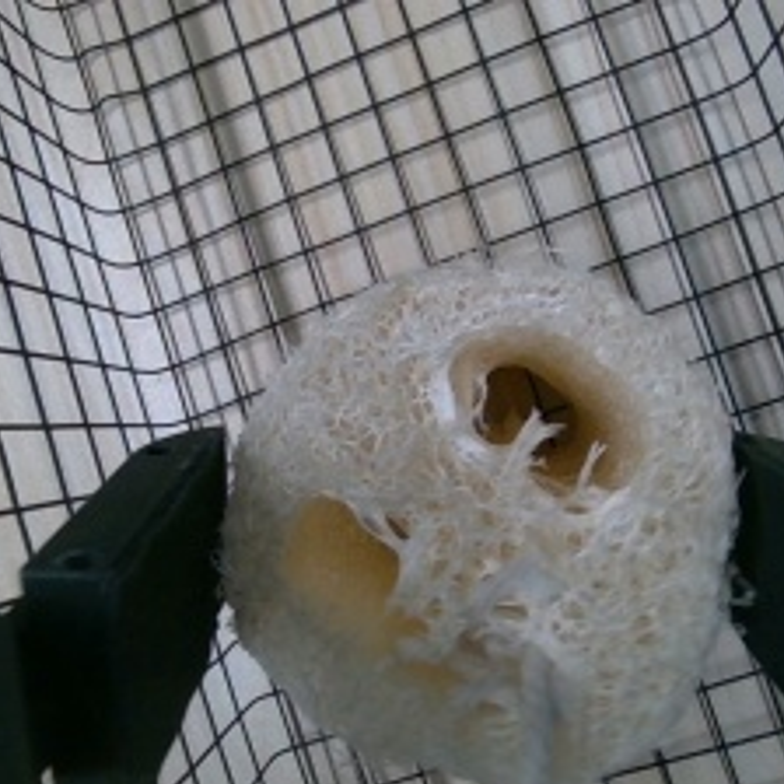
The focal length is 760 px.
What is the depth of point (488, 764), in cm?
7.9
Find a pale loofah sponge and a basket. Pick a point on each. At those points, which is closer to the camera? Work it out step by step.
Pale loofah sponge: pixel (477, 526), depth ≈ 7.8 cm
Basket: pixel (127, 176), depth ≈ 18.2 cm
Compare the depths: 7.8 < 18.2
Closer: pale loofah sponge
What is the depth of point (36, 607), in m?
0.07
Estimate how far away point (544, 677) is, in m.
0.08
